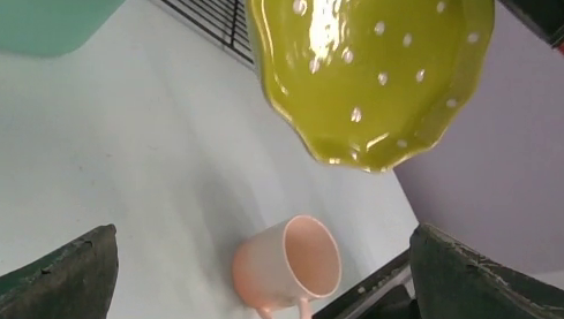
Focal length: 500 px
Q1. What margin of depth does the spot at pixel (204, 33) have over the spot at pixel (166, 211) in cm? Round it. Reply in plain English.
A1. Subtracting the depth of the spot at pixel (166, 211) from that of the spot at pixel (204, 33) gives 17 cm.

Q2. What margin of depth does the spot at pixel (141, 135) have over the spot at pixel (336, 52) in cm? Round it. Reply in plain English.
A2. Subtracting the depth of the spot at pixel (336, 52) from that of the spot at pixel (141, 135) gives 23 cm.

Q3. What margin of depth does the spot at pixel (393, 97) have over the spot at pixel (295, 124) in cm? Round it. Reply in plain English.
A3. Subtracting the depth of the spot at pixel (295, 124) from that of the spot at pixel (393, 97) gives 5 cm.

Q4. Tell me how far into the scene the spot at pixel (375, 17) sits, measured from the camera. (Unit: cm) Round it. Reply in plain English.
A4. Along the camera's viewing axis, the spot at pixel (375, 17) is 31 cm out.

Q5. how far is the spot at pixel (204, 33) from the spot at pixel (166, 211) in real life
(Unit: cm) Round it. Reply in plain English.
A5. The direct distance between the spot at pixel (166, 211) and the spot at pixel (204, 33) works out to 28 cm.

